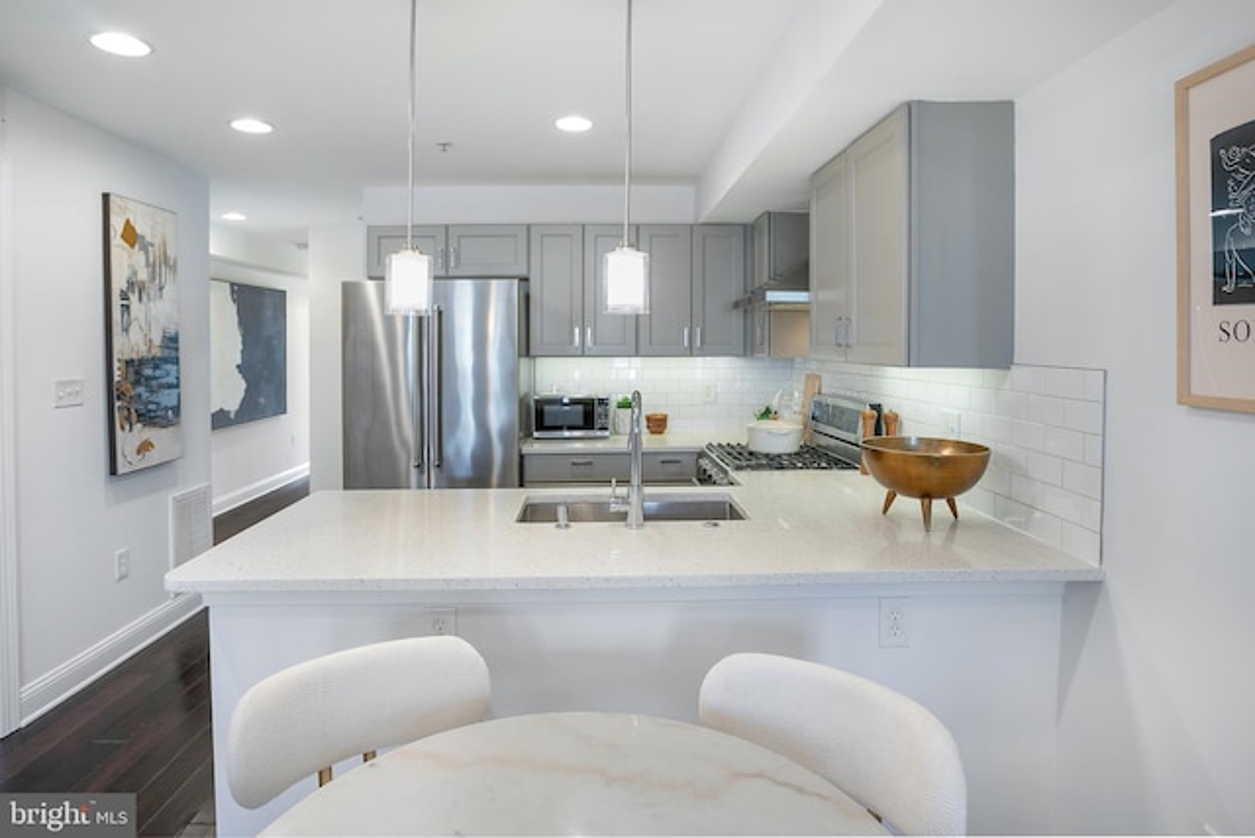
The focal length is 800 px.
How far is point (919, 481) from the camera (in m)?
2.168
